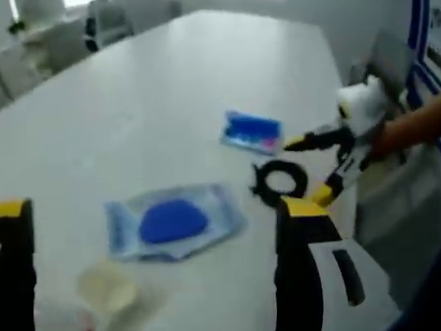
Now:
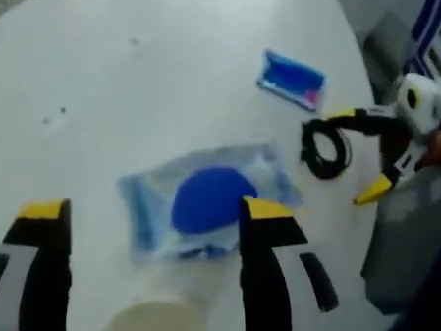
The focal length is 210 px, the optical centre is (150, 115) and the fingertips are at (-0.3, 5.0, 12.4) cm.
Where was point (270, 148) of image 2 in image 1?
[220, 186]
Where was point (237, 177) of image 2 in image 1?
[190, 206]
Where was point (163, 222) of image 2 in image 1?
[132, 235]
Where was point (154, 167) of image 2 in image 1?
[129, 198]
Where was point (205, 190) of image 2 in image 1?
[165, 214]
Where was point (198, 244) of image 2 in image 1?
[156, 251]
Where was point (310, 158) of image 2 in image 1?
[262, 191]
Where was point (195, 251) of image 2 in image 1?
[153, 256]
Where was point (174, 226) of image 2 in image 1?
[139, 237]
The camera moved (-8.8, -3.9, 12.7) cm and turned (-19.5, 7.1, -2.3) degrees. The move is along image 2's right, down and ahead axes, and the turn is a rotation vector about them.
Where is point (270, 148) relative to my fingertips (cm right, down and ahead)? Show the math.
Match in image 1: (220, 186)
Lens distortion: too large to triangulate
Depth by eye ≈ 24.6 cm
Right of the camera ≈ 16.1 cm
Down from the camera ≈ 4.5 cm
Offset = (right, down, depth) - fingertips = (16.1, 4.5, 24.6) - (-0.3, 5.0, 12.4) = (16.4, -0.5, 12.2) cm
Is that point where the fingertips would close? no
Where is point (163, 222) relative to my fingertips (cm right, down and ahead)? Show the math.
Match in image 1: (132, 235)
Lens distortion: too large to triangulate
Depth by eye ≈ 21.0 cm
Right of the camera ≈ 1.4 cm
Down from the camera ≈ 11.9 cm
Offset = (right, down, depth) - fingertips = (1.4, 11.9, 21.0) - (-0.3, 5.0, 12.4) = (1.7, 6.9, 8.6) cm
Is that point where the fingertips would close? no
